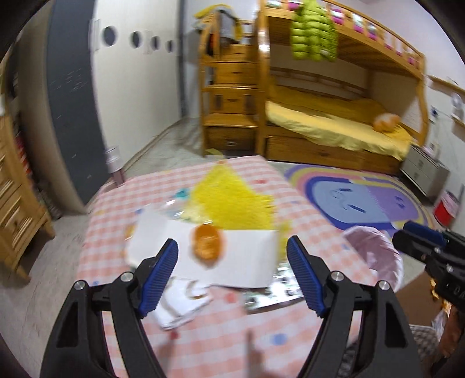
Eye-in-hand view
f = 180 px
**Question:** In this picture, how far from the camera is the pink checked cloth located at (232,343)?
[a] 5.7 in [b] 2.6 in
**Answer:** [a] 5.7 in

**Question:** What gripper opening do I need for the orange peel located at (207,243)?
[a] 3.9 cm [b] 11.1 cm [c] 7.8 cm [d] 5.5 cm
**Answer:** [a] 3.9 cm

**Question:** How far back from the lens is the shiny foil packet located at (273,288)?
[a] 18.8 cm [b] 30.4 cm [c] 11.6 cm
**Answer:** [a] 18.8 cm

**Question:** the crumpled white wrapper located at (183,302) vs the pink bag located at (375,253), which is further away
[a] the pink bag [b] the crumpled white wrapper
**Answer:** [a] the pink bag

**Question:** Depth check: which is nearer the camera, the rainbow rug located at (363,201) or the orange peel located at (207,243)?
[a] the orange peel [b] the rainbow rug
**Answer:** [a] the orange peel

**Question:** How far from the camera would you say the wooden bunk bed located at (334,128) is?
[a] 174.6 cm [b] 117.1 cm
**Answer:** [b] 117.1 cm

